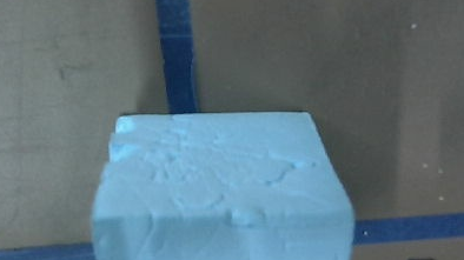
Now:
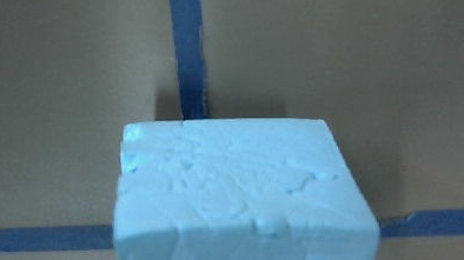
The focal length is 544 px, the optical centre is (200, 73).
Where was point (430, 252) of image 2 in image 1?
out of view
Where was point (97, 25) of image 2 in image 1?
out of view
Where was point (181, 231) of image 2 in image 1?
moved
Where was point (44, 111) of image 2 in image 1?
out of view
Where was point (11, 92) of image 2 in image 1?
out of view
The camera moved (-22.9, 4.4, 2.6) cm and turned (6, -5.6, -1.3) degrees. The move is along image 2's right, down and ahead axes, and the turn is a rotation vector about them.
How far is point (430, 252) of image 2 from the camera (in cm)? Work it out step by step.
In image 1: out of view, so can't triangulate
Depth ≈ 17.7 cm
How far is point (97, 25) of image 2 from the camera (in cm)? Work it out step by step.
In image 1: out of view, so can't triangulate
Depth ≈ 16.9 cm
